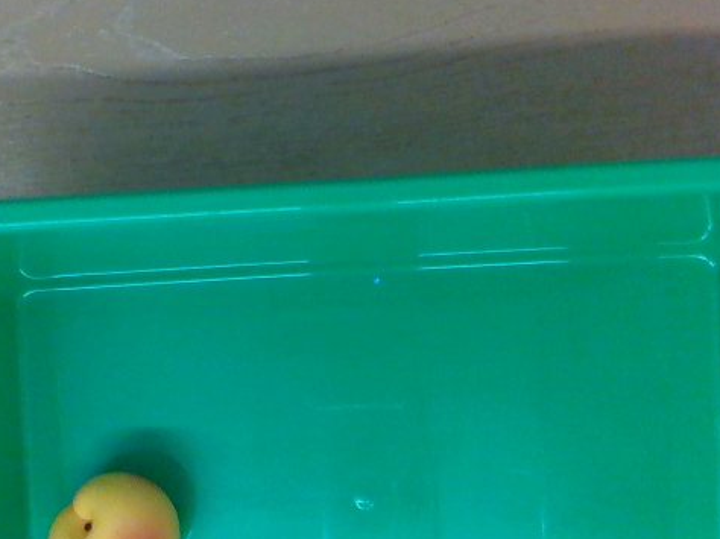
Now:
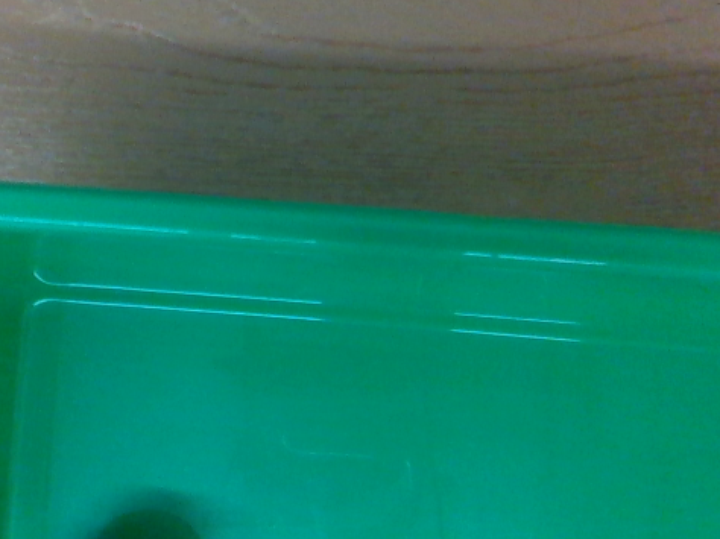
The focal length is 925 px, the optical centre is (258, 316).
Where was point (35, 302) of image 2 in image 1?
[24, 295]
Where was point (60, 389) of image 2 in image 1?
[53, 359]
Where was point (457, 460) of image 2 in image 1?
[369, 373]
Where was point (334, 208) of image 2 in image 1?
[218, 190]
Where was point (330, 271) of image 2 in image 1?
[231, 236]
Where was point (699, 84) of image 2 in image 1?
[516, 54]
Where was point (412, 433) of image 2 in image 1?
[331, 357]
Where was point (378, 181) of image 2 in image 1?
[279, 163]
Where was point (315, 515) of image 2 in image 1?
[265, 431]
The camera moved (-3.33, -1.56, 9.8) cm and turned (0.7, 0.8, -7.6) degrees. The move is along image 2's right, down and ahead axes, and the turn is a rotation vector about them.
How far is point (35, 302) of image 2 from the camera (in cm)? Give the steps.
In image 1: (24, 295)
Lens distortion: small
With the camera's turn undone = (24, 295) rotated by (-0.7, -0.8, 7.6) degrees = (14, 274)
Parallax in y = 274 - 302 = -28 px
Pixels from centre = 274 - 316 = -42 px
Depth = (focal length * move down - pixels from centre * move ahead) / parallax = (925 * (-1.56) - (-42) * 9.8) / (-28) = (-1443 - (-411.6)) / (-28) = -1031.4 / (-28) = 36.8 cm
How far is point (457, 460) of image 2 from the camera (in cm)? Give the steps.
In image 1: (369, 373)
Lens distortion: small
With the camera's turn undone = (369, 373) rotated by (-0.7, -0.8, 7.6) degrees = (347, 398)
Parallax in x = 347 - 457 = -110 px
Pixels from centre = 347 - 258 = 89 px
Depth = (focal length * move right - pixels from centre * move ahead) / parallax = (925 * (-3.33) - 89 * 9.8) / (-110) = (-3080.25 - 872.2) / (-110) = -3952.45 / (-110) = 35.9 cm
